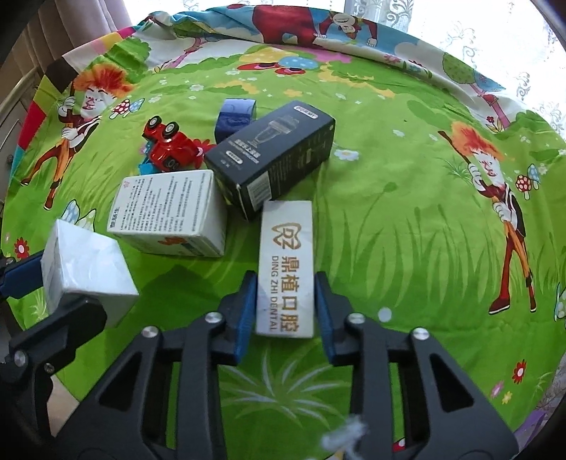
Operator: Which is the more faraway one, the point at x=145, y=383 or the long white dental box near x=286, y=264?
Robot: the long white dental box near x=286, y=264
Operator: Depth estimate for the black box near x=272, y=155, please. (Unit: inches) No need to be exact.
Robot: approx. 5 inches
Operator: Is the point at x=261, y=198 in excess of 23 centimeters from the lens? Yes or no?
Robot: no
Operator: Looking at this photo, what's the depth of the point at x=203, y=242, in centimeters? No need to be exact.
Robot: approx. 11 centimeters
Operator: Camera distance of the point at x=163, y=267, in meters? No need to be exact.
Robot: approx. 0.13 meters
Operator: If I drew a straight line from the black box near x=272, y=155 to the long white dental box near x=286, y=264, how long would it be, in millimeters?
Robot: approx. 60 millimeters
